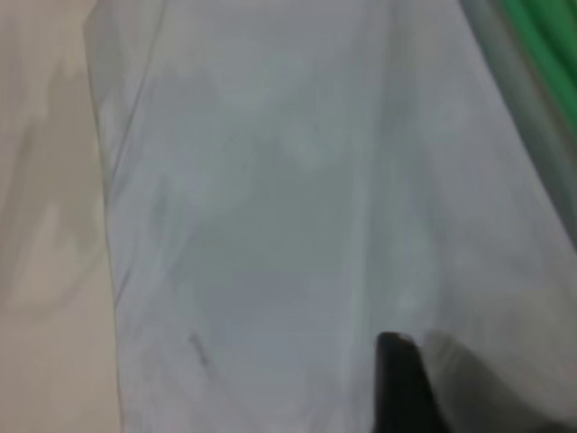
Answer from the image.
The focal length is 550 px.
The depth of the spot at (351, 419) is 7 in.
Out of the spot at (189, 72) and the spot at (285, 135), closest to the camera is the spot at (285, 135).
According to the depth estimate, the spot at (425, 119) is 6 in from the camera.
